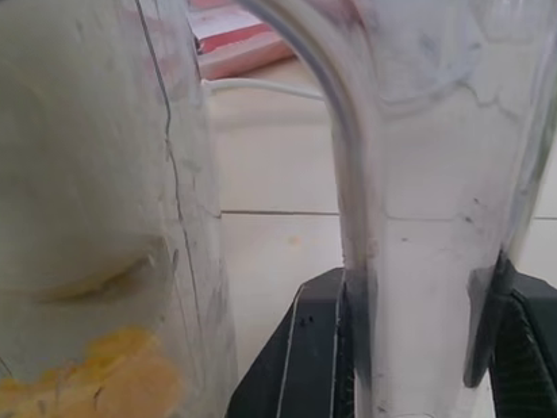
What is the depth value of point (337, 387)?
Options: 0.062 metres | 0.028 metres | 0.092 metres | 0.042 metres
0.062 metres
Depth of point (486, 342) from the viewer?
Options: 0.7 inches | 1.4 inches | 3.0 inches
3.0 inches
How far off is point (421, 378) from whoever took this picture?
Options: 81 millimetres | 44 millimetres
81 millimetres
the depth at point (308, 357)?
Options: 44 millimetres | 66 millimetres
66 millimetres
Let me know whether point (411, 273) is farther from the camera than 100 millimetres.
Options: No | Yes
No
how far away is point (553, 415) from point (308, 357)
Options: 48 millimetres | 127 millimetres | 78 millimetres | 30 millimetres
30 millimetres
